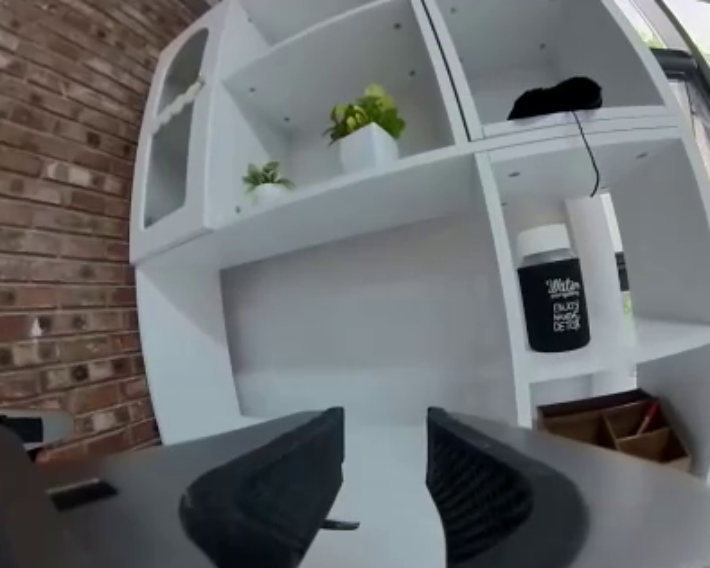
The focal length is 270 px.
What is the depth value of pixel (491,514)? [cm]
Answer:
5.9 cm.
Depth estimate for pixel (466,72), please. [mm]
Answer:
464 mm.
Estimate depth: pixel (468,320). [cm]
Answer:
56.7 cm.
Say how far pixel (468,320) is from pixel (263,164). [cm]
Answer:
56.5 cm.
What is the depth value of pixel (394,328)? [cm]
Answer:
63.4 cm.
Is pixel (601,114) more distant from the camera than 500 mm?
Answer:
No.
